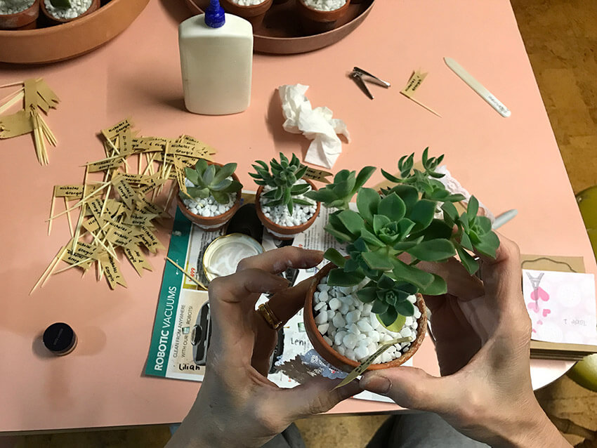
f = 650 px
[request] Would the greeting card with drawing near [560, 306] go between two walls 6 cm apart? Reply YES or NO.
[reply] NO
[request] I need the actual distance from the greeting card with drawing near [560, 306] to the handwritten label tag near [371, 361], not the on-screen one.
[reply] 25.6 cm
